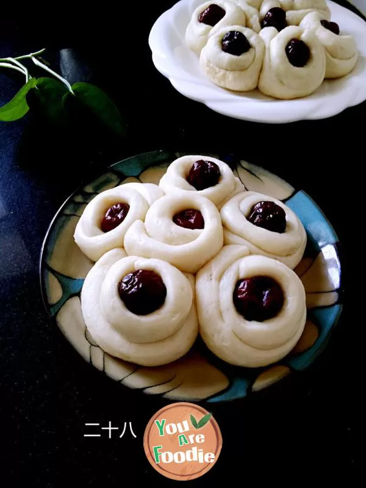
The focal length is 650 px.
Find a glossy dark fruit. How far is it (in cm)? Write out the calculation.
Pixel: (258, 298)
Edge pixels: (233, 296), (283, 300)
Apparent size = √((283 − 233)² + (300 − 296)²) = 50 px
Physical size ≈ 3.8 cm
Distance = focal length × physical size / apparent size = 650 × 3.8 / 50 = 49.4 cm
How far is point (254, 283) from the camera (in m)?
0.50
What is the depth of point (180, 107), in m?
0.75
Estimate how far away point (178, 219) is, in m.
0.54
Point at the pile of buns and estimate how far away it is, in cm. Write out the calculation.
Pixel: (190, 268)
Edge pixels: (76, 243), (303, 290)
Apparent size = √((303 − 76)² + (290 − 243)²) = 232 px
Physical size ≈ 18.0 cm
Distance = focal length × physical size / apparent size = 650 × 18.0 / 232 = 50.4 cm
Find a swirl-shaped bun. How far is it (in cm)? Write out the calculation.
Pixel: (232, 324)
Edge pixels: (215, 257), (277, 359)
Apparent size = √((277 − 215)² + (359 − 257)²) = 119 px
Physical size ≈ 9.0 cm
Distance = focal length × physical size / apparent size = 650 × 9.0 / 119 = 49.2 cm
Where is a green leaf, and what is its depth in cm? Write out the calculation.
Pixel: (99, 106)
Edge pixels: (74, 83), (125, 132)
Apparent size = √((125 − 74)² + (132 − 83)²) = 71 px
Physical size ≈ 7.1 cm
Distance = focal length × physical size / apparent size = 650 × 7.1 / 71 = 65.0 cm
